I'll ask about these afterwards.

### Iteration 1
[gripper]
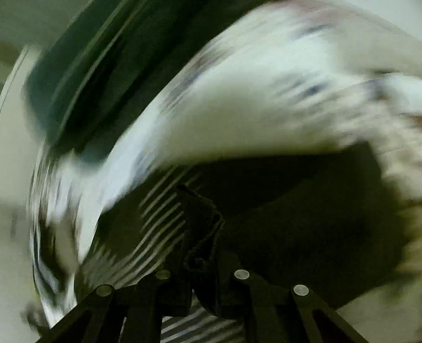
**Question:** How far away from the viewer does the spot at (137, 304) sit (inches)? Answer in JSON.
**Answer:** {"result_in": 2.0}


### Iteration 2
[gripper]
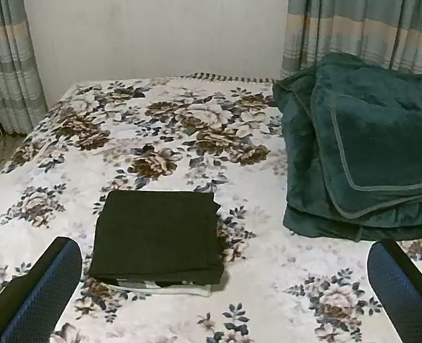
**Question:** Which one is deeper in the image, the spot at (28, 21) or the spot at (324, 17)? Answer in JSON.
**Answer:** {"result": "spot at (28, 21)"}

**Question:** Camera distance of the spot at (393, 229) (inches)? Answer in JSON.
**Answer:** {"result_in": 37.1}

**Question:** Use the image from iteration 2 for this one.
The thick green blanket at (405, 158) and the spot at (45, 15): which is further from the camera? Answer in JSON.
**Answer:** {"result": "spot at (45, 15)"}

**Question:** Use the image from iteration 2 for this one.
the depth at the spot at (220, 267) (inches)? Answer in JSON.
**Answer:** {"result_in": 31.9}

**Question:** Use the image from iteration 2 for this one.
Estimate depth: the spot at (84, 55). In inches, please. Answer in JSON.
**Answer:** {"result_in": 79.1}

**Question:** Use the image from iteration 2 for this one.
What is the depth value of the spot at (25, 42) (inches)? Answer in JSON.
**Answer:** {"result_in": 75.6}

